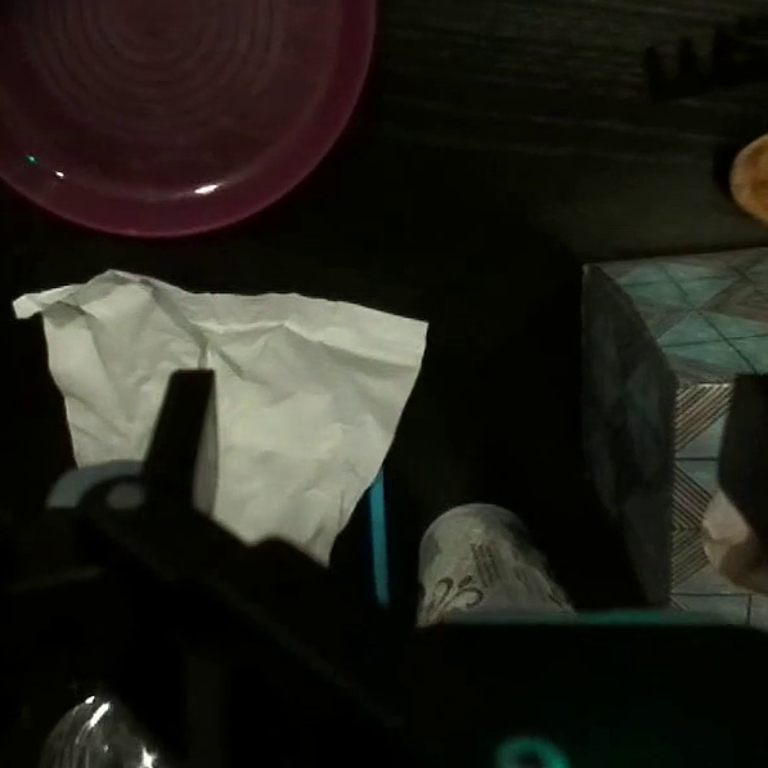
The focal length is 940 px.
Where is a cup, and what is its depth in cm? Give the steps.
Location: (480, 562)
Opposite edges: (418, 566), (545, 560)
Size in the image = √((545 - 418)² + (566 - 560)²) = 127 px
Physical size ≈ 6.0 cm
Distance from the camera = focal length × physical size / size in the image = 940 × 6.0 / 127 = 44.4 cm
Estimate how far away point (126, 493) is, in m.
0.12
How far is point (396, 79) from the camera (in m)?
0.41
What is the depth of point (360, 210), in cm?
42.8
